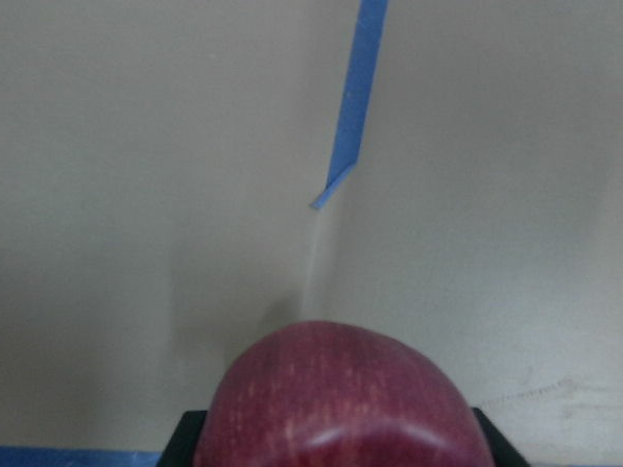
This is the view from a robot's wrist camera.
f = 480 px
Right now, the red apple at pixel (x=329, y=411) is 4.2 cm from the gripper tips.
